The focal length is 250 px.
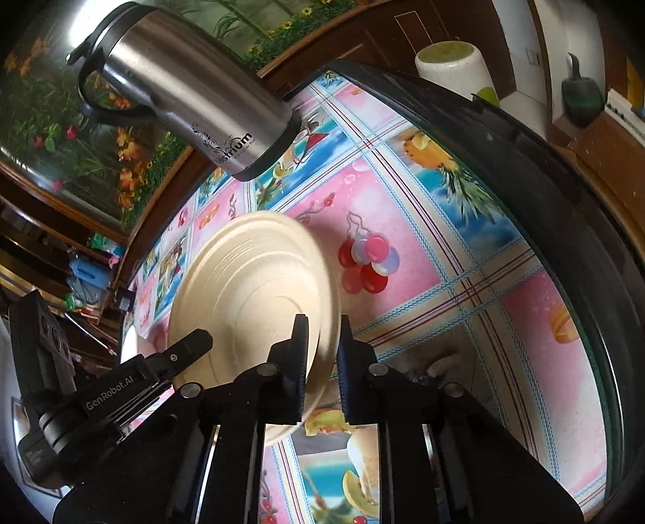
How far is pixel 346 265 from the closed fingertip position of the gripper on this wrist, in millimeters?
51

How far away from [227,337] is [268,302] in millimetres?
48

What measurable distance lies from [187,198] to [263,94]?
313mm

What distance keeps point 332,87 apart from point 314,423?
1.227 ft

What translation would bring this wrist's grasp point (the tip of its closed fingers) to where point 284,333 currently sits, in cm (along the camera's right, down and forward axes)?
(-2.4, 0.8, 2.7)

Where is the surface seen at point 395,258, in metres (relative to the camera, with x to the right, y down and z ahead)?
(0.045, -0.003, 0.143)

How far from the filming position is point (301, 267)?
0.504 ft

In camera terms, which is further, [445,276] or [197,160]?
[197,160]

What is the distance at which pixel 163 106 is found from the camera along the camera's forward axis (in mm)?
183

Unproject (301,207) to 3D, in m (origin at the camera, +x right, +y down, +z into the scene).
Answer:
(-0.016, -0.049, 0.213)

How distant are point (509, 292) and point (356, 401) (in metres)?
0.09

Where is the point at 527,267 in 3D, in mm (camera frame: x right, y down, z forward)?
(105, 2, 93)

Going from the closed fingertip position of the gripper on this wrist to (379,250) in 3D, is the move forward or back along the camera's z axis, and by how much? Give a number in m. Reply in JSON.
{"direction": "forward", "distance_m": 0.022}

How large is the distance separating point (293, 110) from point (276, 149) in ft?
0.21

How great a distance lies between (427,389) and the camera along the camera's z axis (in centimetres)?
6.8

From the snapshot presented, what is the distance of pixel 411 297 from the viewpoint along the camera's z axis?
128mm

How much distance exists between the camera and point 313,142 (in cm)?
24.9

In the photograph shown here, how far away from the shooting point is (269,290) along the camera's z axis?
0.553 ft

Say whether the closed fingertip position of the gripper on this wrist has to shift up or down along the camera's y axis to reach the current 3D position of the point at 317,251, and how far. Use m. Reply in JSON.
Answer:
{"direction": "up", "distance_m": 0.042}

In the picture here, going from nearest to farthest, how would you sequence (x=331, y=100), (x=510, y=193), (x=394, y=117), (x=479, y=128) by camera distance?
(x=510, y=193) < (x=479, y=128) < (x=394, y=117) < (x=331, y=100)

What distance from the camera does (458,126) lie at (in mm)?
141

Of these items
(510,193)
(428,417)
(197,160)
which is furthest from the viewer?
(197,160)

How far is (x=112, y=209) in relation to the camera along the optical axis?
1.06 metres

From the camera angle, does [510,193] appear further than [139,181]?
No

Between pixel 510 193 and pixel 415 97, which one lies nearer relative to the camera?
pixel 510 193

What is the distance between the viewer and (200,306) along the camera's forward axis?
17.5 centimetres

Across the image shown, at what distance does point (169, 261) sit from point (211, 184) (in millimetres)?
158
